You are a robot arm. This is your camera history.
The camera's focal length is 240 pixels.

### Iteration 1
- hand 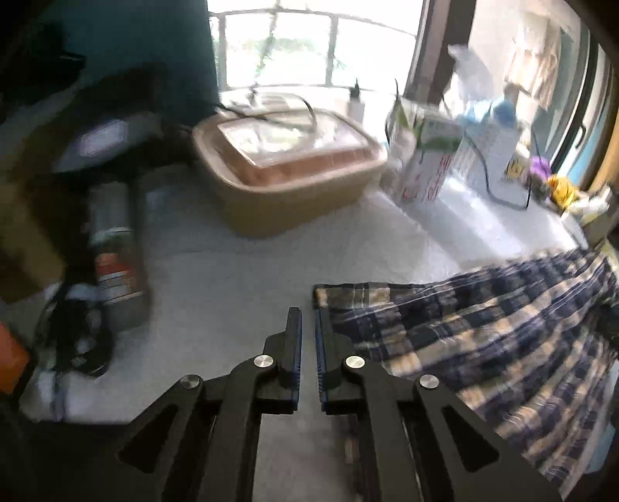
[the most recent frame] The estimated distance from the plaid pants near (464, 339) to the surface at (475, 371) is 2.5 cm.
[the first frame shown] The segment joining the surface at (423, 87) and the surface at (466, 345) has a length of 40.2 cm.

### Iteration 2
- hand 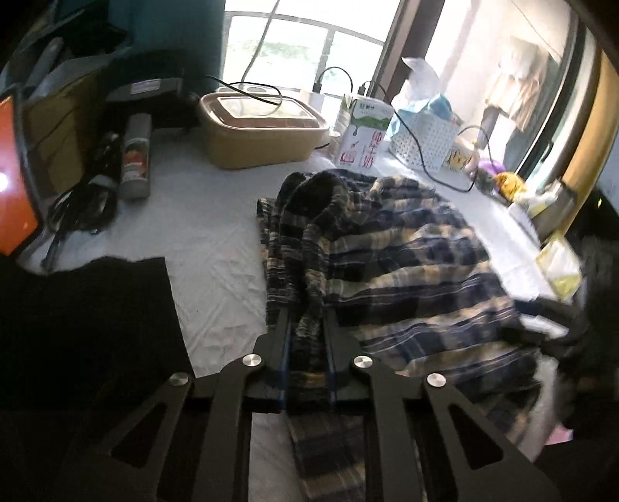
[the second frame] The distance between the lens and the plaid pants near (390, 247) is 16.8 cm.

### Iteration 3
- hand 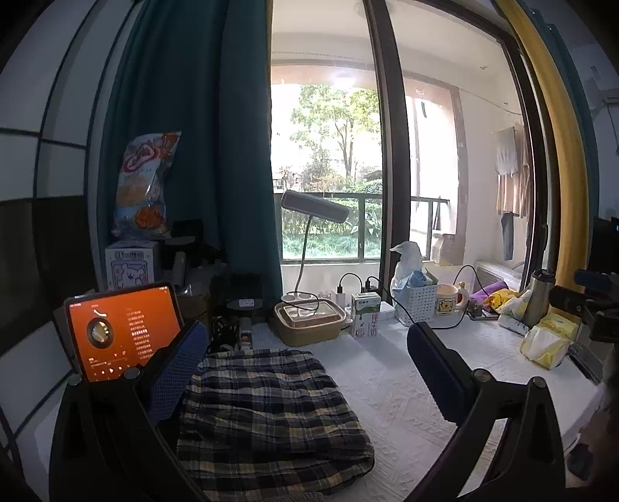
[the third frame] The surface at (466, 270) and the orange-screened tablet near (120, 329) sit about 275.8 cm from each other.
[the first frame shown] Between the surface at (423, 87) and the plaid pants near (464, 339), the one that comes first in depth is the plaid pants near (464, 339).
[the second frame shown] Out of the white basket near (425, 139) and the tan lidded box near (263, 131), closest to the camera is the tan lidded box.
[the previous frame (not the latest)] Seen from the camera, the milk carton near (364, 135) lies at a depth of 29.3 cm.
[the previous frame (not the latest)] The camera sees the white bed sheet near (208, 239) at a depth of 18.7 cm.
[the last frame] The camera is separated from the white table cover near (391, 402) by 33.4 cm.
